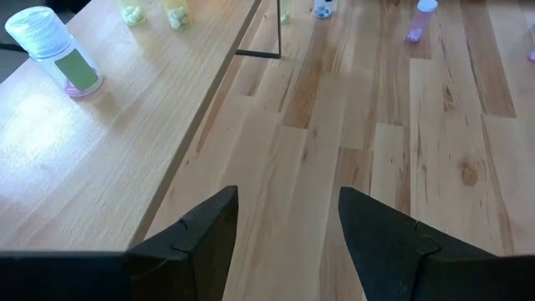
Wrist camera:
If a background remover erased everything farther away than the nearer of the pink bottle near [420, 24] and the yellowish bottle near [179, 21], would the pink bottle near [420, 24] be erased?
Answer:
yes
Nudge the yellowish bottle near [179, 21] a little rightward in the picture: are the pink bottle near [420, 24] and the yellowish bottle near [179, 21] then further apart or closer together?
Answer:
closer together
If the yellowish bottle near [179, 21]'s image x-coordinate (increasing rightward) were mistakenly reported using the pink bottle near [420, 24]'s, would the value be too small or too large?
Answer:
too large
